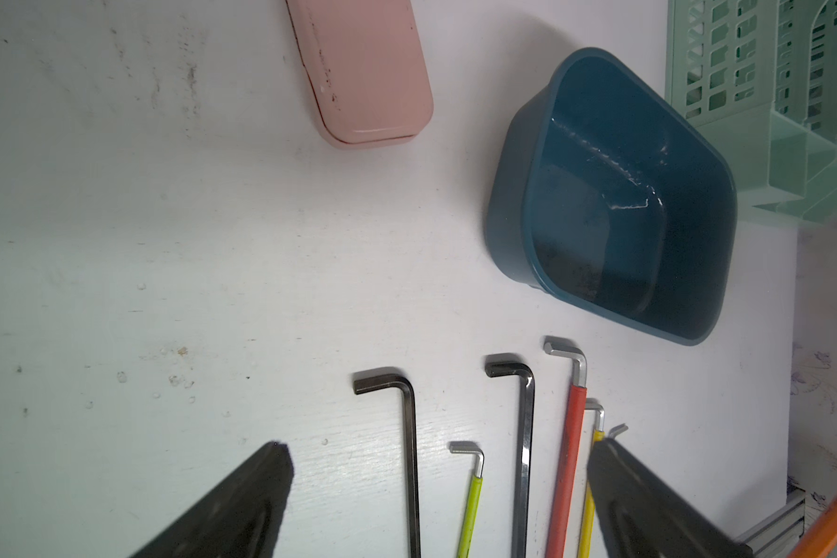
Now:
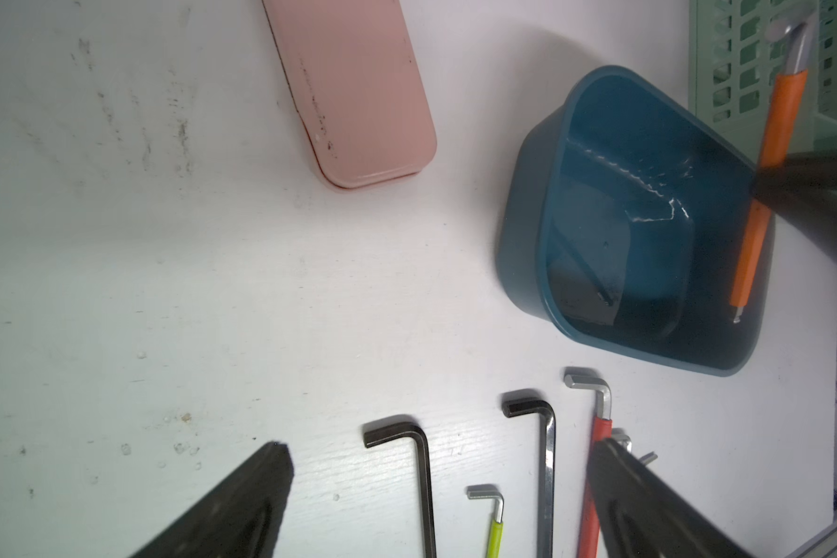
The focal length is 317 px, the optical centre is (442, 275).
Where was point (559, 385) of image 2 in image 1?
[539, 352]
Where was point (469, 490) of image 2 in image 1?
[451, 445]
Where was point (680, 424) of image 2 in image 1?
[649, 399]
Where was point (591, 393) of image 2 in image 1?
[568, 361]
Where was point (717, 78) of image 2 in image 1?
[690, 80]
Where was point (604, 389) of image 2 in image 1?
[580, 357]
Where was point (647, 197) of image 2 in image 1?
[625, 184]
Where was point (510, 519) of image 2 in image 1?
[489, 476]
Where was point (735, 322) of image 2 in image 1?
[700, 300]
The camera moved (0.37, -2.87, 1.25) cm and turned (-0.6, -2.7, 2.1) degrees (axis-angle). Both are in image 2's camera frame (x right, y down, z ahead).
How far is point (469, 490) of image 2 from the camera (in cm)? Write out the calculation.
Match in image 1: (451, 445)
Lens distortion: small, but non-square pixels can throw off triangulation
Depth ≈ 23.8 cm
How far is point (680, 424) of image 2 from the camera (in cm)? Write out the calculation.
Match in image 1: (649, 399)
Lens distortion: small, but non-square pixels can throw off triangulation
Depth ≈ 33.5 cm
